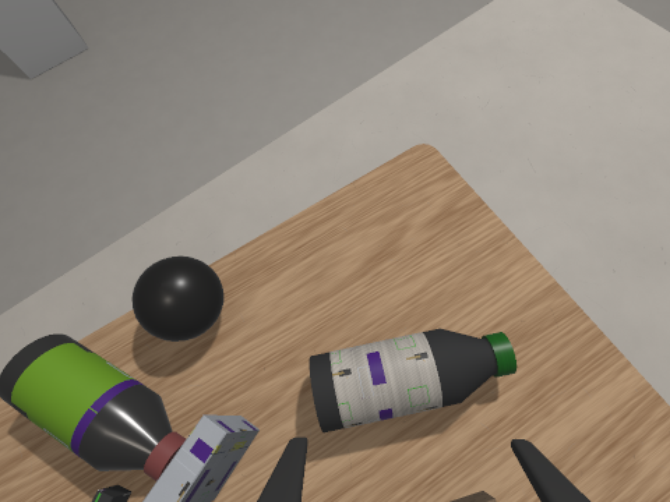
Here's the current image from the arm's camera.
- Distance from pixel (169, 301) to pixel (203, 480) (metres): 0.117 m
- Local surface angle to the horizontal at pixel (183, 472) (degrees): 0°
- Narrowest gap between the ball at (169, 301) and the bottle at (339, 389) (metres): 0.081 m
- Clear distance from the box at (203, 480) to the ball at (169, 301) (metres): 0.065 m
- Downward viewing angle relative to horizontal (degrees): 67°
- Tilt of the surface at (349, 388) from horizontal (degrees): 7°
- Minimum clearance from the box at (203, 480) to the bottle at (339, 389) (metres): 0.051 m
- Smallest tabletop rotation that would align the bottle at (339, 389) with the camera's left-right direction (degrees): 11°
